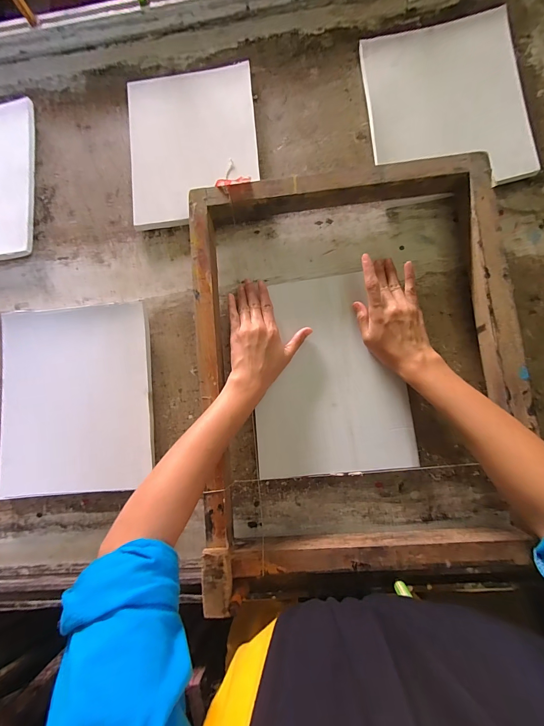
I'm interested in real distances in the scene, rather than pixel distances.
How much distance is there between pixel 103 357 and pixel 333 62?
58.6cm

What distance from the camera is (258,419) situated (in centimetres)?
42.7

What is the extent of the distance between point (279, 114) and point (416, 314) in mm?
389

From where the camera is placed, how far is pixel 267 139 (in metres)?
0.494

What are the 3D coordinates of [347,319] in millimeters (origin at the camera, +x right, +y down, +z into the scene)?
(105, -60, 432)

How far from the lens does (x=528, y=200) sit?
0.441m

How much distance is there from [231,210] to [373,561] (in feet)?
1.588

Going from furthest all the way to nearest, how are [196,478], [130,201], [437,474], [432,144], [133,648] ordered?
[130,201], [432,144], [437,474], [196,478], [133,648]

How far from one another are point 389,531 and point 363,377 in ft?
0.647

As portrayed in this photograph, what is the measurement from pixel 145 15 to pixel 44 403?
2.114ft

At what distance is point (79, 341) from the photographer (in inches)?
18.14

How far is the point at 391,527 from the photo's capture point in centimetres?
39.7

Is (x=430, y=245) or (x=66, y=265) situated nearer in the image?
(x=430, y=245)

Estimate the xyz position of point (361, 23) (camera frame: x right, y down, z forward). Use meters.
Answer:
(0.143, -0.539, 0.502)

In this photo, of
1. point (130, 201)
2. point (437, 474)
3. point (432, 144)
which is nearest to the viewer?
point (437, 474)

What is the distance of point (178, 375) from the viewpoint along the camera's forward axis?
0.459 m

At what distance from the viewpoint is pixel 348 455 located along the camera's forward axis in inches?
16.11

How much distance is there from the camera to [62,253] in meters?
0.503

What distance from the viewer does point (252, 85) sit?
0.507 meters

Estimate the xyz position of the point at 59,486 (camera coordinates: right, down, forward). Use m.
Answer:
(-0.308, 0.179, 0.442)

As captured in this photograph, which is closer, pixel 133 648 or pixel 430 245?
pixel 133 648

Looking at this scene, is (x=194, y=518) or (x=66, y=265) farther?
(x=66, y=265)

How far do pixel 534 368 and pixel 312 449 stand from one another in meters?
0.316
